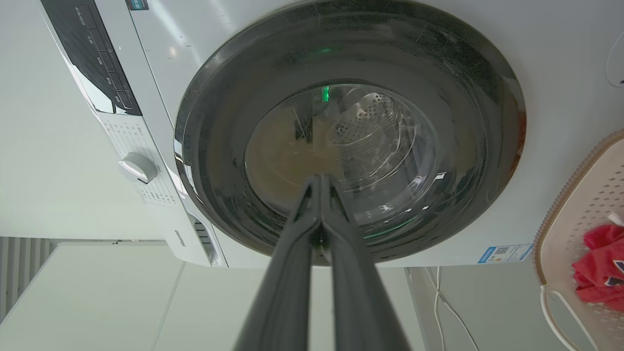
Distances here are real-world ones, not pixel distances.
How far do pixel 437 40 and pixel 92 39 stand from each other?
15.73 inches

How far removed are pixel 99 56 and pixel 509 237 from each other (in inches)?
31.31

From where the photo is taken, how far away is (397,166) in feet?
1.568

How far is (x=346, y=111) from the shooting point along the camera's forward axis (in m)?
0.408

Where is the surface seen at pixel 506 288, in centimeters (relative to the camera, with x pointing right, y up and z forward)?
(56.3, -32.6, 73.8)

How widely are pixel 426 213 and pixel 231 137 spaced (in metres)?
0.354

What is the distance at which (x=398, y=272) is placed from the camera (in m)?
1.429

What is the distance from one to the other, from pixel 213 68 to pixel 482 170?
0.385 meters

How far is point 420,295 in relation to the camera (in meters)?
1.347

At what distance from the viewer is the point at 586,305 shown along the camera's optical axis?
1.269ft

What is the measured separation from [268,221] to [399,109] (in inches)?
11.77

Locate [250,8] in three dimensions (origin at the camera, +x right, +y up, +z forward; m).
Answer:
(-0.067, 0.182, 0.278)

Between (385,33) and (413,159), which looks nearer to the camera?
(385,33)

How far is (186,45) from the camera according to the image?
30.5 centimetres

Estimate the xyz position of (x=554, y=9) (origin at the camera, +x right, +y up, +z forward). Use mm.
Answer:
(280, 191, 276)

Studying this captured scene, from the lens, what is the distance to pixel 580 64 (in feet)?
1.040

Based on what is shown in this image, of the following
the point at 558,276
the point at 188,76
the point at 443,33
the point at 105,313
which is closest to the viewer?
the point at 443,33

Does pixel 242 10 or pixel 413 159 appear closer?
pixel 242 10

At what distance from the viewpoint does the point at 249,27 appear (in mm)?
244

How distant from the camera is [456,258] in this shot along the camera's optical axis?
608mm

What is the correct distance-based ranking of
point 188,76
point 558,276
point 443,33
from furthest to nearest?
point 558,276, point 188,76, point 443,33

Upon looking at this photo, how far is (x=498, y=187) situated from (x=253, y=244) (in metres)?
0.438
